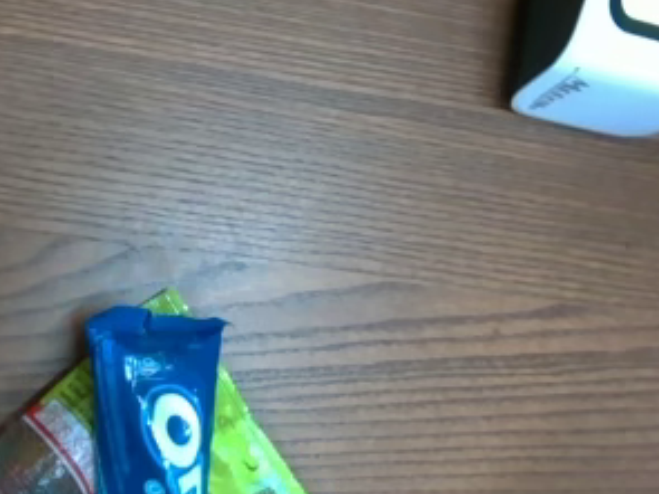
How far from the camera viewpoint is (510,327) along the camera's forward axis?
0.40 meters

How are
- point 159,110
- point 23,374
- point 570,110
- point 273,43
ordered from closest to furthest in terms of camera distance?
point 23,374 < point 159,110 < point 273,43 < point 570,110

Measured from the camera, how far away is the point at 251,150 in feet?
1.18

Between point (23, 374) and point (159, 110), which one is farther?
point (159, 110)

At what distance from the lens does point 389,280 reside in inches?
14.86

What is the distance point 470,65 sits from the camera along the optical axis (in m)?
0.41

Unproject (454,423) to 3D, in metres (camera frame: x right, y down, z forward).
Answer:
(0.063, 0.091, 0.383)

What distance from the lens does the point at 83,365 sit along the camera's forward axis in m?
0.30

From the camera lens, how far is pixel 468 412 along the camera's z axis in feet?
1.27

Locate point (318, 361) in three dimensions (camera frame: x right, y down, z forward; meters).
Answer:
(-0.007, 0.056, 0.360)

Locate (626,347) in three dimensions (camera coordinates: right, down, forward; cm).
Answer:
(15.8, 5.6, 42.4)

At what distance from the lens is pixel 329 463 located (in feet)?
1.17

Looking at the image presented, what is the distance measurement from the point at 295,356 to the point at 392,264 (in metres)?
0.07

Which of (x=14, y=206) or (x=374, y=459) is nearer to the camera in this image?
(x=14, y=206)

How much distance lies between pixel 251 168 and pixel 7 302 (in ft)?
0.43

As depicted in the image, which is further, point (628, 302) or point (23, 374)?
point (628, 302)

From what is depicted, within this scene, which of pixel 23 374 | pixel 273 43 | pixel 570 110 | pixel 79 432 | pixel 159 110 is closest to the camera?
pixel 79 432

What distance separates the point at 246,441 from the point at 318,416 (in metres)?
0.05

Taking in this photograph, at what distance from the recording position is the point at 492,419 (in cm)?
39.1

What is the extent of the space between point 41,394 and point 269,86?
0.18 m

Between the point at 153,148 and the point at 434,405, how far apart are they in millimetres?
191

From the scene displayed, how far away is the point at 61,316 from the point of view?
31.8 cm

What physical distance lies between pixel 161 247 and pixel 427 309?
0.14m
